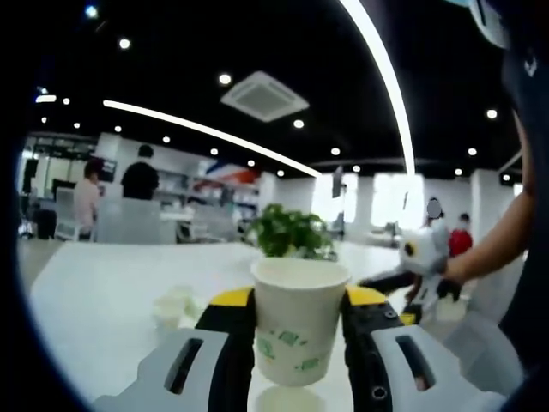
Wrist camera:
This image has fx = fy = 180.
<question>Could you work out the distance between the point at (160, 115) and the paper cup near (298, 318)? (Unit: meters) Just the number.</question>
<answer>3.78</answer>
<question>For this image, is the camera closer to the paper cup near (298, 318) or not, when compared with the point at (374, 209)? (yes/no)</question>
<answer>Yes</answer>
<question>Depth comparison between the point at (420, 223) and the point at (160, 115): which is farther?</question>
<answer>point at (420, 223)</answer>
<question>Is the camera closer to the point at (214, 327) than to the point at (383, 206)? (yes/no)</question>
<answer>Yes</answer>
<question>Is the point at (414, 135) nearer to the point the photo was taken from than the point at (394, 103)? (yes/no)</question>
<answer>No</answer>
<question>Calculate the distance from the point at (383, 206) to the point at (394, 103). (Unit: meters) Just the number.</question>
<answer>3.64</answer>
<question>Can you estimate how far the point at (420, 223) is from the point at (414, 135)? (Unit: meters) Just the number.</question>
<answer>2.54</answer>
